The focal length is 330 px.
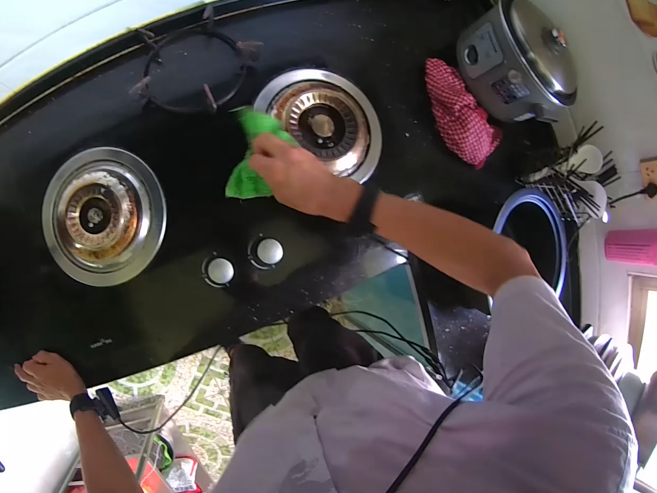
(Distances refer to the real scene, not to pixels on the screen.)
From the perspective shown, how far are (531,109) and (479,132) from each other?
0.159m

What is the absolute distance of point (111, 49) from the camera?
1.308 ft

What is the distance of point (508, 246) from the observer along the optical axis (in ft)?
1.077

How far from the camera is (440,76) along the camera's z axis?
0.583 meters

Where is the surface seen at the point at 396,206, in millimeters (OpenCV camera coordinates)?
(83, -47, 387)

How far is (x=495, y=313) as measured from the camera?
0.302 metres

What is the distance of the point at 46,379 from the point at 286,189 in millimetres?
528

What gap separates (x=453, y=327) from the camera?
662mm

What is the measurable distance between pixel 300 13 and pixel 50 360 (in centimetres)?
81.0

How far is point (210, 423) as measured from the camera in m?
1.249

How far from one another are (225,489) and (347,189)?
37.7 centimetres

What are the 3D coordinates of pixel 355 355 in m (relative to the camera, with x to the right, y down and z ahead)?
(0.058, 0.205, 0.596)

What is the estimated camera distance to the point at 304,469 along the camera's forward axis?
0.804 ft

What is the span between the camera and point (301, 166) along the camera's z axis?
39.5 centimetres

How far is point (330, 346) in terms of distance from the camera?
620mm

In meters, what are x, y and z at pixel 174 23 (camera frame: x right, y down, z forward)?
(-0.250, -0.399, 0.426)
